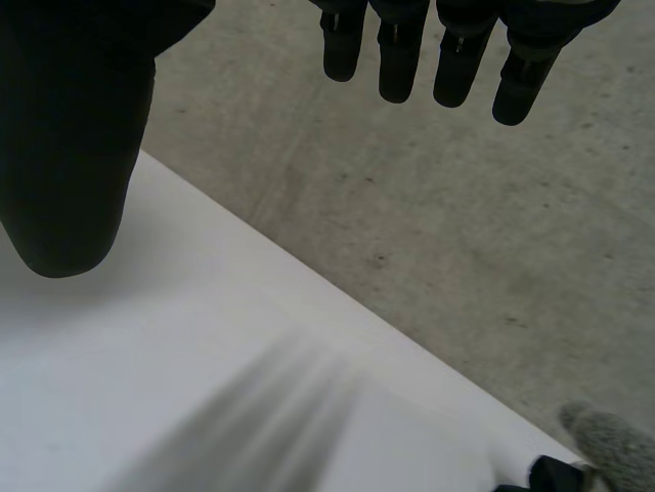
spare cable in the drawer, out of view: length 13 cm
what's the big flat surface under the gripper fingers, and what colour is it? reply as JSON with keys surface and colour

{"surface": "smooth tabletop or board", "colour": "white"}

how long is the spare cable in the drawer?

13 cm

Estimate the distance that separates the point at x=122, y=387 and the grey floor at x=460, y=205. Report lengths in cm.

46.4 cm

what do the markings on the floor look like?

small dark specks and faint blotches

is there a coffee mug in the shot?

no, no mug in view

